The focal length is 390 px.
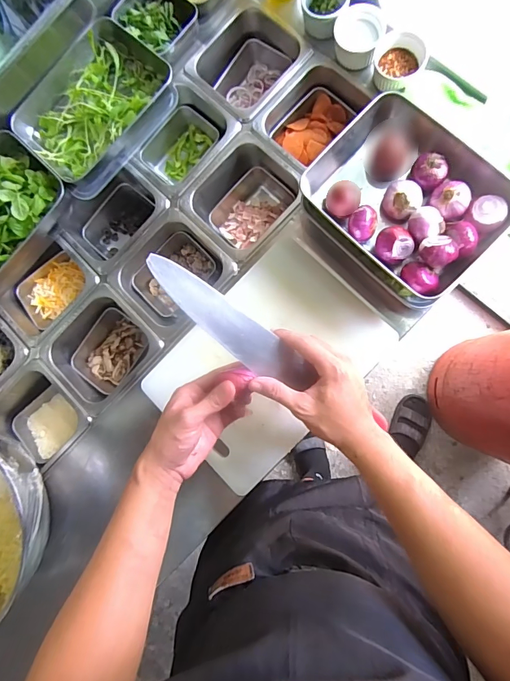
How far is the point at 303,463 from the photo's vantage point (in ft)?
4.30

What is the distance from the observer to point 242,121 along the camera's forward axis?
667 mm

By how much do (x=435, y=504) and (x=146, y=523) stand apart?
0.965 feet

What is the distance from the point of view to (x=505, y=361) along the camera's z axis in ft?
2.76

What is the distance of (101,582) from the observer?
37.9cm

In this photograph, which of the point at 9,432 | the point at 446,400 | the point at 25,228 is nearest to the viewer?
the point at 25,228

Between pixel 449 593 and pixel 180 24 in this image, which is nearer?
pixel 449 593

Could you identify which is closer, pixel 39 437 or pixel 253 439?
pixel 253 439

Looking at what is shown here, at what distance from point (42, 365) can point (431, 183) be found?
2.237 ft

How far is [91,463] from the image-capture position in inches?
26.61

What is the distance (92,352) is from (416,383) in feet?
3.50

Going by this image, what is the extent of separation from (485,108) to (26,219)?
1.19 metres

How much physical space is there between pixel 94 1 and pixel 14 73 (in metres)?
0.18

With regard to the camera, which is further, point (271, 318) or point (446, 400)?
point (446, 400)

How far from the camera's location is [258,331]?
0.44 metres

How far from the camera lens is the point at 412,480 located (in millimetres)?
389

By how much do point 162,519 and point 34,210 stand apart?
0.54 metres

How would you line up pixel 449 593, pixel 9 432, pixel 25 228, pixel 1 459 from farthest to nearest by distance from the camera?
1. pixel 9 432
2. pixel 25 228
3. pixel 1 459
4. pixel 449 593

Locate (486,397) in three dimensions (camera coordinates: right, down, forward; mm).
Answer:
(522, 129, 880)

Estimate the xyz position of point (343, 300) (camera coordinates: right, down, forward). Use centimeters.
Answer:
(13.7, -6.1, 60.1)

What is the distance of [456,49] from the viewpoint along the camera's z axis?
1041mm

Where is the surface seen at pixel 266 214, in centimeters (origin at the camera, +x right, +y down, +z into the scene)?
(2.0, -23.0, 71.7)

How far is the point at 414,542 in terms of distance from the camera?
368 millimetres
